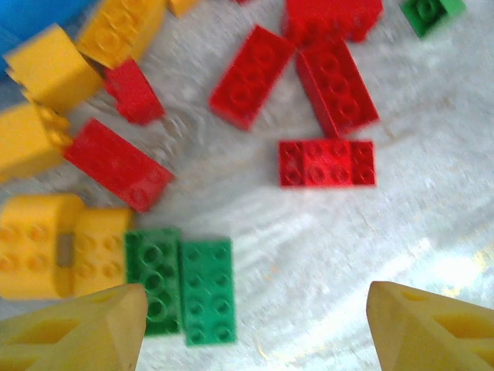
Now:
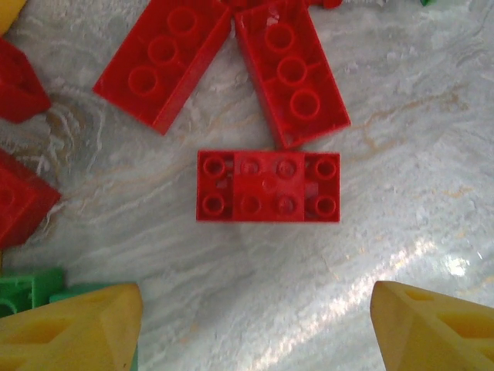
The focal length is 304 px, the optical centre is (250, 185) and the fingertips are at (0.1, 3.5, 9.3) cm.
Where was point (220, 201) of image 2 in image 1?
[298, 173]
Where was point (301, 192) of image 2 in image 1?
[350, 166]
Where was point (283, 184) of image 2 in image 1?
[338, 161]
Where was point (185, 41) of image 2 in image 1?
[265, 67]
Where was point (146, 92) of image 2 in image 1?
[241, 101]
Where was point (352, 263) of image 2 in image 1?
[383, 219]
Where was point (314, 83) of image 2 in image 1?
[353, 93]
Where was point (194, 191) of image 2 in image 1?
[275, 168]
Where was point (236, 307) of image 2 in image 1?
[303, 252]
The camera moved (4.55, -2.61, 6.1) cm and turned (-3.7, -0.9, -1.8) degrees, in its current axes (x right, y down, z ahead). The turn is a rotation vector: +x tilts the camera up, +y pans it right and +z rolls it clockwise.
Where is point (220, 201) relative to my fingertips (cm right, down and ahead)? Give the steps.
Match in image 1: (298, 173)
Lens distortion: small
Corrected for the turn = (298, 173) rotated by (3.7, 0.9, 1.8) degrees = (304, 155)
Disparity in x = 304 - 220 = 84 px
Pixels from centre = 304 - 250 = 54 px
Depth = (focal length × move right - pixels from centre × move ahead) / disparity = (304 × 4.55 - 54 × 6.1) / 84 = (1383.2 - 329.4) / 84 = 1053.8 / 84 = 12.5 cm
Right of the camera = (x - centre x) × depth / focal length = (220 - 250) × 12.5 / 304 = -1.2 cm
Down from the camera = (y - centre y) × depth / focal length = (201 - 185) × 12.5 / 304 = 0.7 cm
From the fingertips = (right, down, depth) - fingertips = (-1.2, 0.7, 12.5) - (0.1, 3.5, 9.3) = (-1.3, -2.8, 3.2) cm
Would the fingertips close on that exact spot? no
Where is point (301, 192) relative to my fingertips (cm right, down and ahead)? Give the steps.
Match in image 1: (350, 166)
Lens distortion: small
Corrected for the turn = (350, 166) rotated by (3.7, 0.9, 1.8) degrees = (357, 149)
Disparity in x = 357 - 301 = 56 px
Pixels from centre = 357 - 250 = 107 px
Depth = (focal length × move right - pixels from centre × move ahead) / disparity = (304 × 4.55 - 107 × 6.1) / 56 = (1383.2 - 652.7) / 56 = 730.5 / 56 = 13.0 cm
Right of the camera = (x - centre x) × depth / focal length = (301 - 250) × 13.0 / 304 = 2.2 cm
Down from the camera = (y - centre y) × depth / focal length = (192 - 185) × 13.0 / 304 = 0.3 cm
From the fingertips = (right, down, depth) - fingertips = (2.2, 0.3, 13.0) - (0.1, 3.5, 9.3) = (2.1, -3.2, 3.7) cm
Would the fingertips close on that exact spot? no
